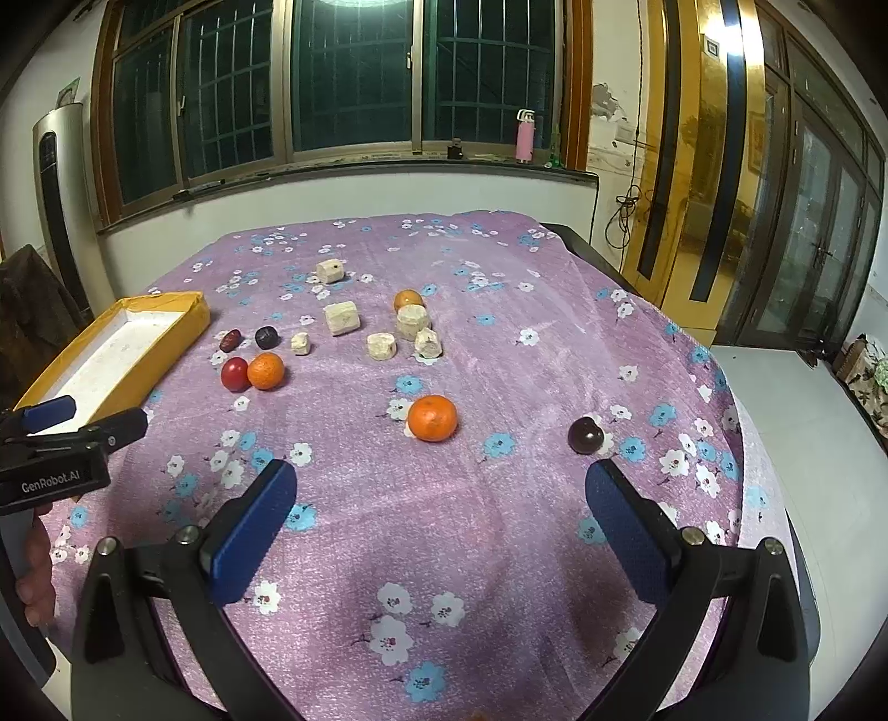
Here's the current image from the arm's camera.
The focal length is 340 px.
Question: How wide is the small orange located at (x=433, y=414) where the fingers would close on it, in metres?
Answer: 0.034 metres, roughly.

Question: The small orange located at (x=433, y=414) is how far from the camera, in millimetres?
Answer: Its depth is about 225 millimetres.

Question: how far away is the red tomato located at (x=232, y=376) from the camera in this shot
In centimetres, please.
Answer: Estimated at 26.1 centimetres.

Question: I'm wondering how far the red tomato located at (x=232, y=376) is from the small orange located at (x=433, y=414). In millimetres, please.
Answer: roughly 183 millimetres

